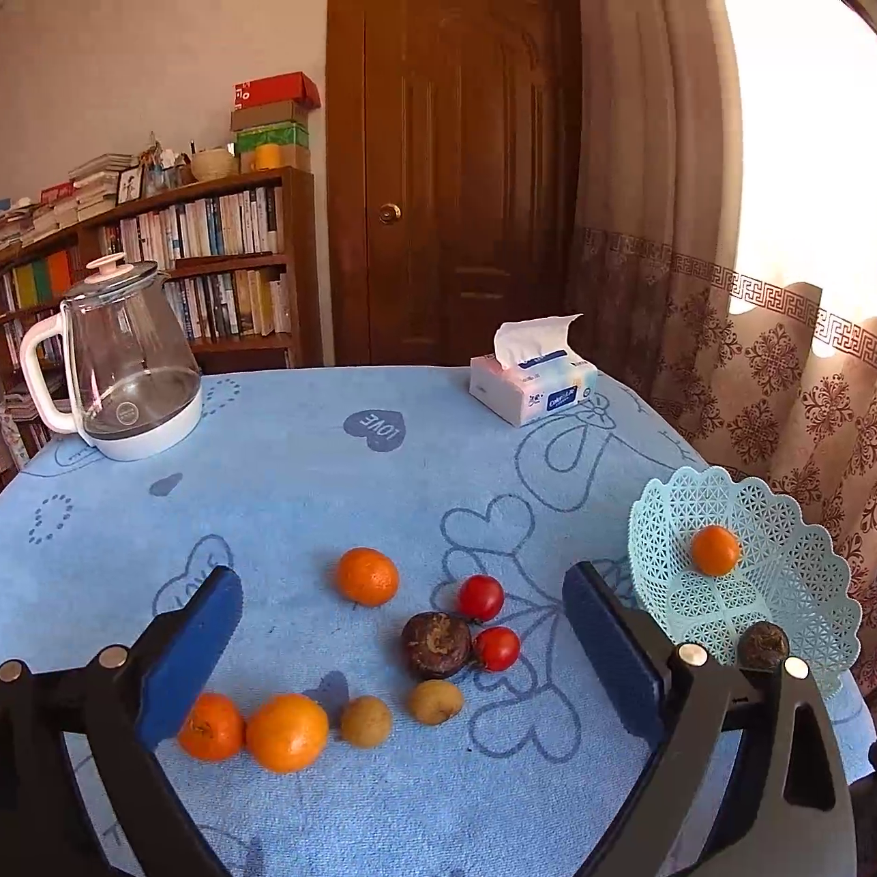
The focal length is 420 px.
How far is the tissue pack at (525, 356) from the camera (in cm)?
44.6
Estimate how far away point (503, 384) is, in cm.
42.8
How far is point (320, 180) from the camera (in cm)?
114.7
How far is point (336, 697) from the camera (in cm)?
20.3
